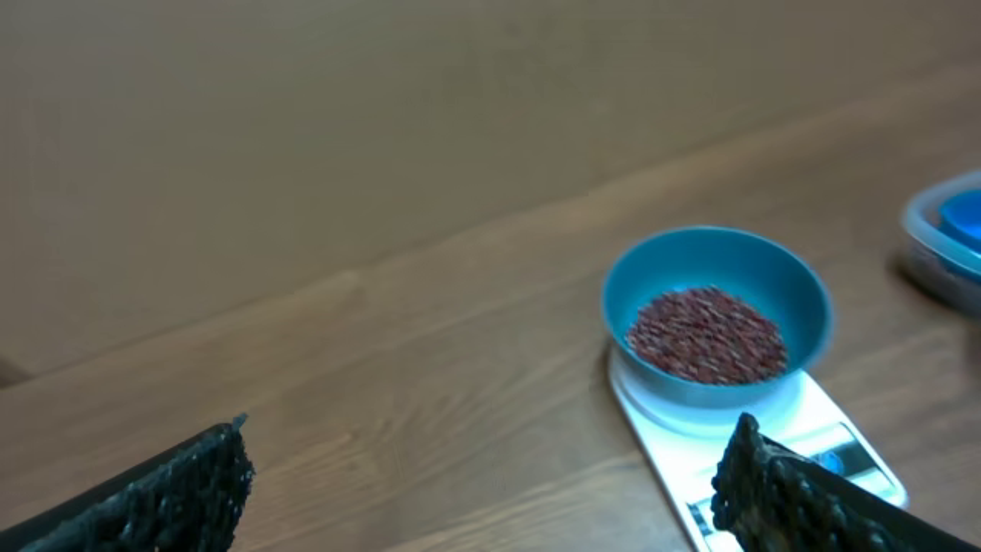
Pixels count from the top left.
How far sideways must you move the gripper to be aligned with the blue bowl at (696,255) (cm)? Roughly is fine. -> right: 19 cm
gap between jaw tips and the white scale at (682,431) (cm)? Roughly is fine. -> 35 cm
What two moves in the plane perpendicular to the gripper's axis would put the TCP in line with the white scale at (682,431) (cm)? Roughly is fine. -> right: 15 cm and down: 21 cm
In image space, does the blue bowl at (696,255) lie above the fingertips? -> yes
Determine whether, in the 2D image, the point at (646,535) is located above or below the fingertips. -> below
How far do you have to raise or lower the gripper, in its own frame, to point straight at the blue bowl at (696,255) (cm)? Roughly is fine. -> down: 11 cm
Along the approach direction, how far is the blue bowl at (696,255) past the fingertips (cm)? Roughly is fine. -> 35 cm
